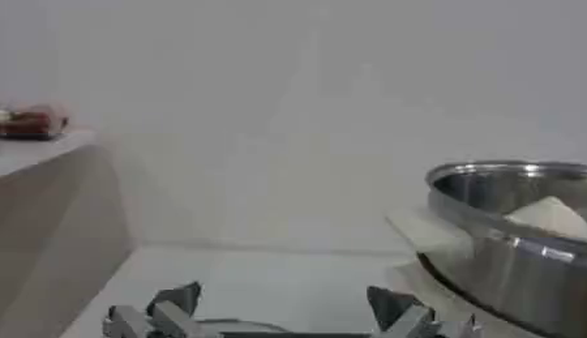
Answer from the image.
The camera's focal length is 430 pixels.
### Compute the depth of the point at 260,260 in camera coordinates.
28.5 inches

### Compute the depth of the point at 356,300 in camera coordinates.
24.2 inches

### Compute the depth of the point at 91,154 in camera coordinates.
29.1 inches

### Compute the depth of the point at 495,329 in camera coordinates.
13.2 inches

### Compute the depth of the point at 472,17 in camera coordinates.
26.9 inches

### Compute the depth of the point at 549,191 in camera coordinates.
19.7 inches

